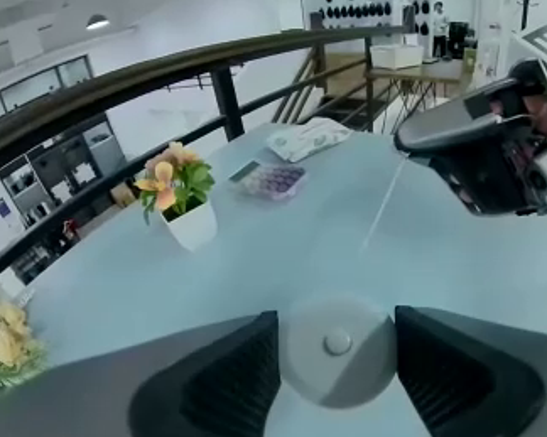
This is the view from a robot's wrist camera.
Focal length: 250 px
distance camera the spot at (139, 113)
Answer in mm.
Roughly 5569 millimeters.

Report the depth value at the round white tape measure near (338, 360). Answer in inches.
Roughly 3.5 inches.

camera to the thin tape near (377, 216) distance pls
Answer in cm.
Roughly 36.7 centimeters.

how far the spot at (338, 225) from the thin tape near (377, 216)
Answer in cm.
Roughly 6.2 centimeters.

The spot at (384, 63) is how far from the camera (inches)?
Roughly 56.3 inches.

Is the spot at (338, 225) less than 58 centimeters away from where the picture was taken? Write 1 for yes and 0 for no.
1

